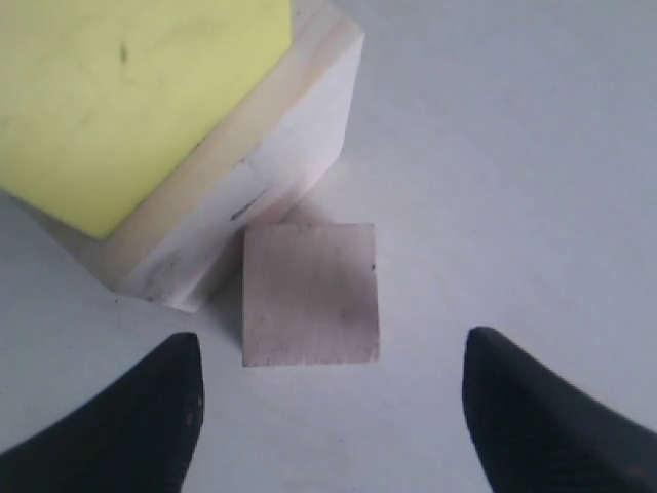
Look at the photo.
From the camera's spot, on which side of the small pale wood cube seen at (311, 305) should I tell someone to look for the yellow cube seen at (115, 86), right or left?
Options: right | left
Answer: left
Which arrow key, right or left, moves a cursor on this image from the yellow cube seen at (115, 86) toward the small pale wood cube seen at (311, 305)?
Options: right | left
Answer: right
